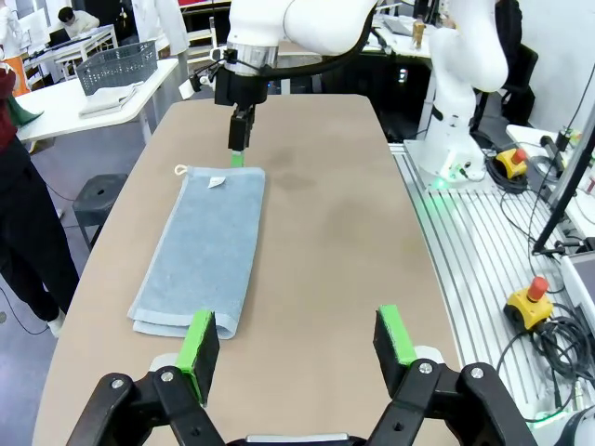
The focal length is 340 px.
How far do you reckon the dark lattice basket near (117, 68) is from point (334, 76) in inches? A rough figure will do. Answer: 51 inches
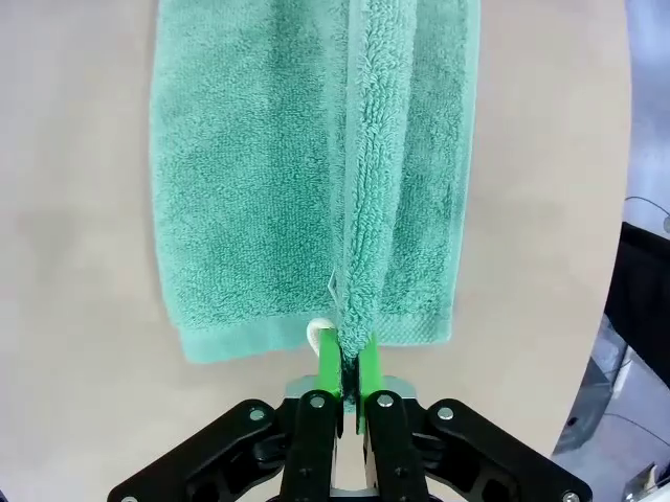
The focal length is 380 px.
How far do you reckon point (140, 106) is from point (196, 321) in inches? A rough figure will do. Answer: 5 inches
